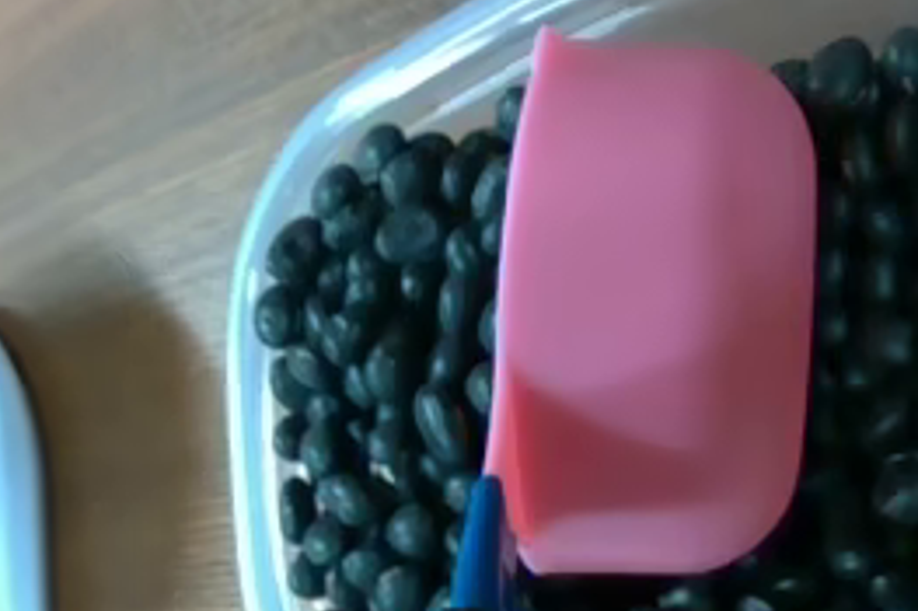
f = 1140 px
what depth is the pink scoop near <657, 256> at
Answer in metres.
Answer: About 0.136 metres
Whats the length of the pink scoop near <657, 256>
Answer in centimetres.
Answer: About 6.7 centimetres
